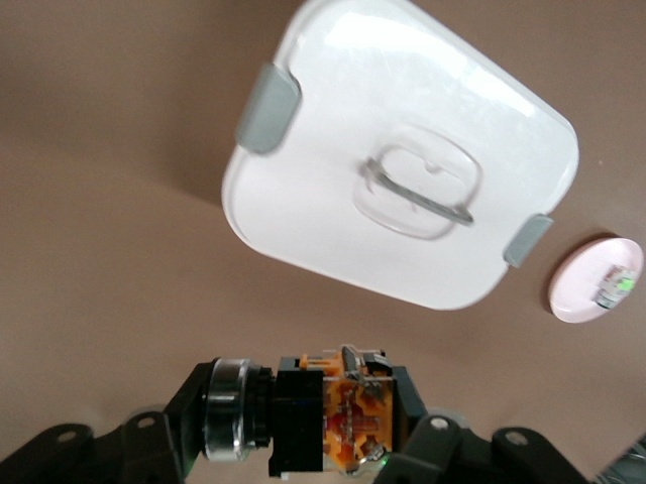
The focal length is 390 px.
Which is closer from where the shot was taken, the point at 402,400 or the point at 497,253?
the point at 402,400

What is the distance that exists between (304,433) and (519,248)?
38.2 centimetres

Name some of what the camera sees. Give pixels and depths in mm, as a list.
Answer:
- orange switch (348, 425): 129 mm

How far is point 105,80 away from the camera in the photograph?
0.40 meters

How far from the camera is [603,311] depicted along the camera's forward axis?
76.8 centimetres

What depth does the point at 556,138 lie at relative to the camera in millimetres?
378

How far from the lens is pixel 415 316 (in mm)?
667

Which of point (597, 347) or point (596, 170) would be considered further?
point (597, 347)

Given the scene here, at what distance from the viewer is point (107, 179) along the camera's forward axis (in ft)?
1.45

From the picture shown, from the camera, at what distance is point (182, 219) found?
0.48 m

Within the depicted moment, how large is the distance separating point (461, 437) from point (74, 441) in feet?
0.34

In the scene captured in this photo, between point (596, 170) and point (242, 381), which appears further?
point (596, 170)

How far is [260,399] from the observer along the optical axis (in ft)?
0.43

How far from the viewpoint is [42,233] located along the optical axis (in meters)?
0.45

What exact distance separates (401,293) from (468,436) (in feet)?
1.04

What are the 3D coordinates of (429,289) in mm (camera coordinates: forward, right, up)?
(434, 115, -48)

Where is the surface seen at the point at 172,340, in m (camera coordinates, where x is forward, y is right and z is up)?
(0.569, -0.225, -0.137)

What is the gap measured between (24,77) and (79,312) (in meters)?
0.29
